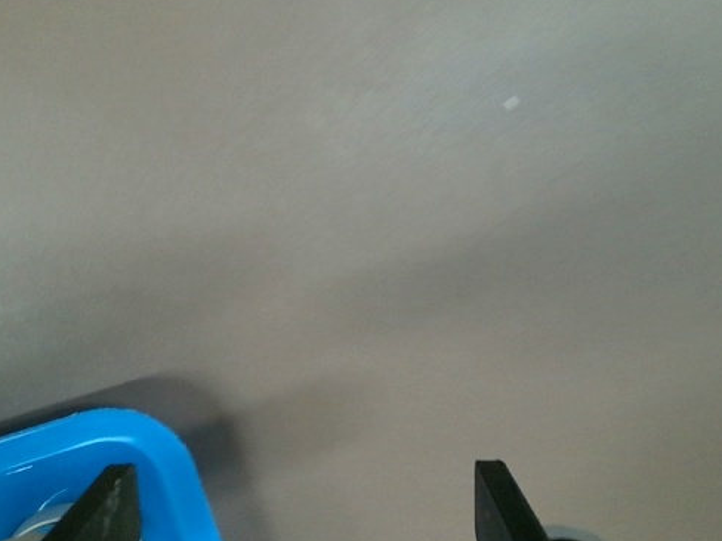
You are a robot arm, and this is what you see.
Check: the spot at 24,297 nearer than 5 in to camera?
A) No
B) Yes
A) No

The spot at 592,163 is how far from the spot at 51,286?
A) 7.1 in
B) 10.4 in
B) 10.4 in

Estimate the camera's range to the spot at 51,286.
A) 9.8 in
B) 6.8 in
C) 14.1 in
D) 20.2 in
A) 9.8 in

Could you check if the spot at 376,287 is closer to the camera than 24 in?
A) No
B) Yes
B) Yes

